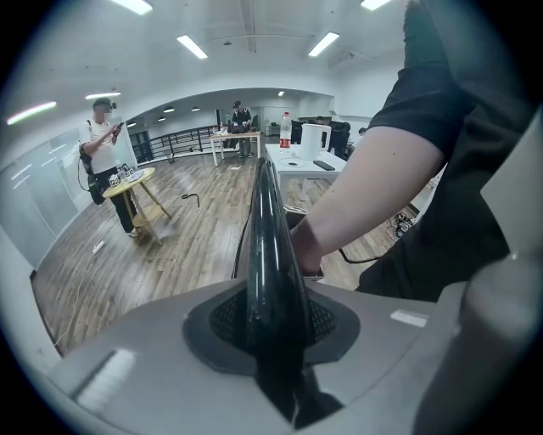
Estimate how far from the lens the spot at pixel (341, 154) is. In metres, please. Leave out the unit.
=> 2.20
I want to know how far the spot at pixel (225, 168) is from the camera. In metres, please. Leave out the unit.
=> 2.85
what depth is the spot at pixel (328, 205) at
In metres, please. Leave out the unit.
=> 0.17
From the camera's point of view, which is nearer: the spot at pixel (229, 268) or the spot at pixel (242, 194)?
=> spot at pixel (229, 268)
